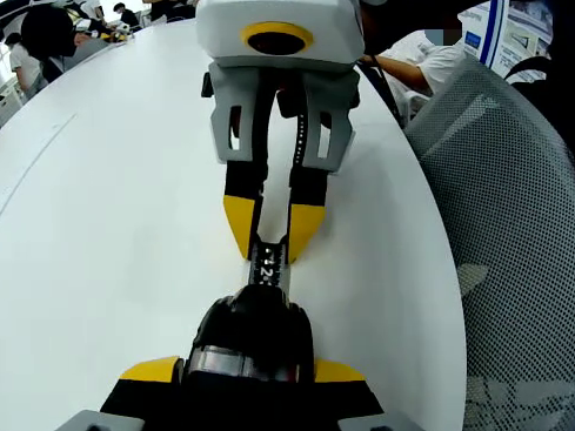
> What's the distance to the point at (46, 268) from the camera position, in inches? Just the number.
5.9
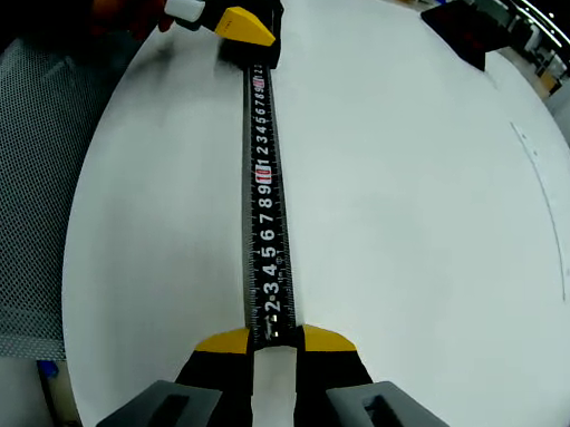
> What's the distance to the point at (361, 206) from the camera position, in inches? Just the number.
6.2
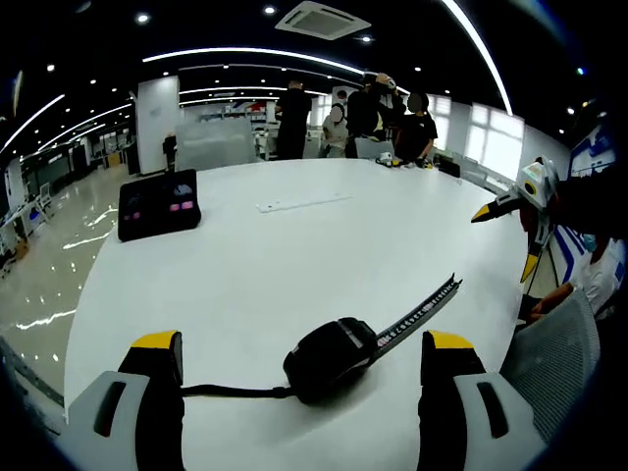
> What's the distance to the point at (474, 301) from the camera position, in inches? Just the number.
11.1
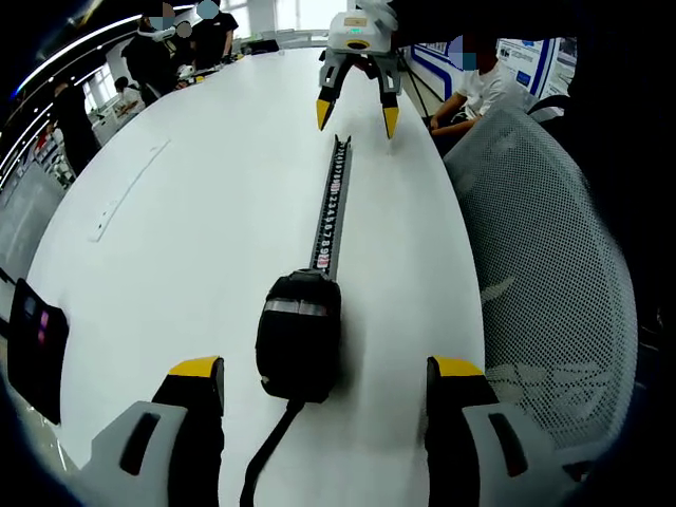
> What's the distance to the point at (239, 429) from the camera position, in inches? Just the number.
5.4
